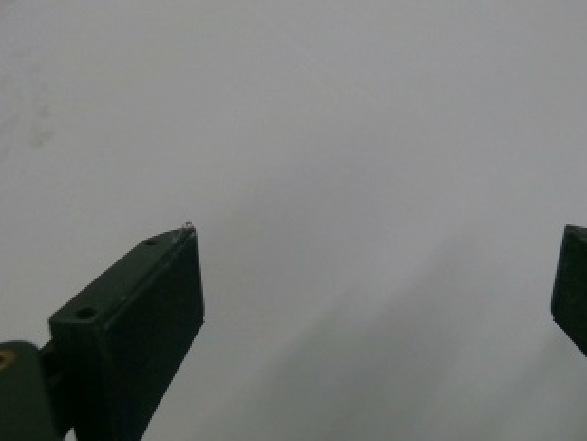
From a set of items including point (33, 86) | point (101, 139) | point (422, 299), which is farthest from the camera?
point (33, 86)

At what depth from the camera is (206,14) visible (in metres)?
0.260

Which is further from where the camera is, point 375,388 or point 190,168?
point 190,168

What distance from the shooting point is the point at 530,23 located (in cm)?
19.1

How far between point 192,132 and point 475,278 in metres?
0.146

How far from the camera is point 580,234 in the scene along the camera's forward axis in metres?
0.082

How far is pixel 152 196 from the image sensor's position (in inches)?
7.51

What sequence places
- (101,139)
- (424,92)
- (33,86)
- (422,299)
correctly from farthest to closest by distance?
(33,86), (101,139), (424,92), (422,299)

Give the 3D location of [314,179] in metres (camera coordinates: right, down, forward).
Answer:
(0.009, -0.017, 0.174)

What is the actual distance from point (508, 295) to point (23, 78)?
0.963ft

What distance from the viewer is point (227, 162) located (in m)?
0.191

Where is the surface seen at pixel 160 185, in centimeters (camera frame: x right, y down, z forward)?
(-6.0, -1.6, 19.3)

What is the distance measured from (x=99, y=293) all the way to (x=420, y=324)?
9.8cm

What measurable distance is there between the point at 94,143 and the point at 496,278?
199 mm

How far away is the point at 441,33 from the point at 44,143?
214mm

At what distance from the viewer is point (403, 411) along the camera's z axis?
12.1 cm

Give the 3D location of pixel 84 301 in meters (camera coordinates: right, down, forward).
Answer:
(-0.034, 0.013, 0.070)

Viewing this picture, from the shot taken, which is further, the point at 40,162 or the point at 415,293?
the point at 40,162

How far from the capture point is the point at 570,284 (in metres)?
0.086

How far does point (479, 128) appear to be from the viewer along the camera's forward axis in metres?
0.167

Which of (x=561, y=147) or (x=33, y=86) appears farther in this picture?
(x=33, y=86)

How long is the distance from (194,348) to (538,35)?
20.6 centimetres

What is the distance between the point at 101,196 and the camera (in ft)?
0.651
